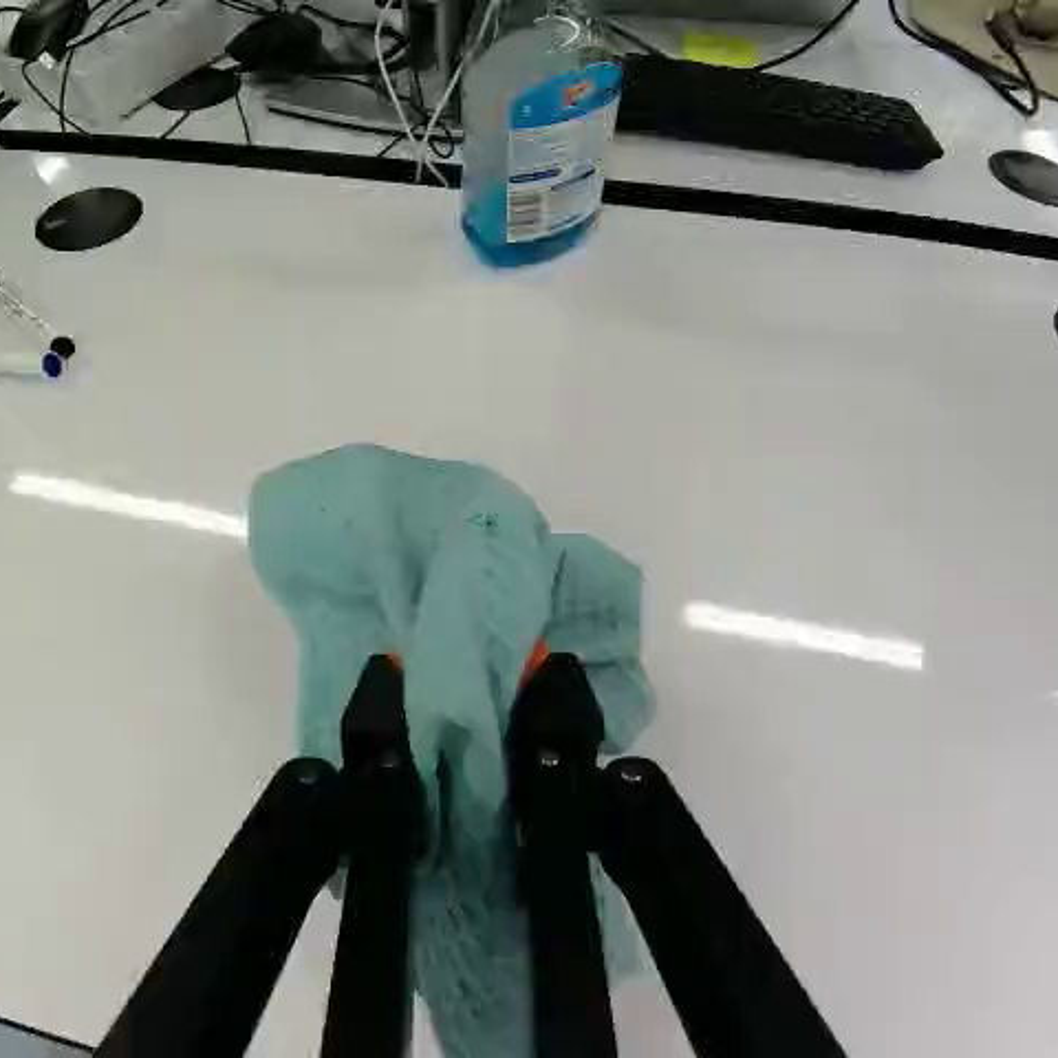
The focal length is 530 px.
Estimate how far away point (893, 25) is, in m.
0.61
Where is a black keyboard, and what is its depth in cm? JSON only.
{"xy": [677, 100], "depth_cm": 46.8}
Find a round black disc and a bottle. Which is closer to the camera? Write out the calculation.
Round black disc: pixel (89, 219), depth: about 44.4 cm
Bottle: pixel (541, 76), depth: about 31.3 cm
Compare the depths: 31.3 < 44.4
Closer to the camera: bottle
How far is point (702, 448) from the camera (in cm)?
33.4
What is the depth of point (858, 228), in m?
0.44
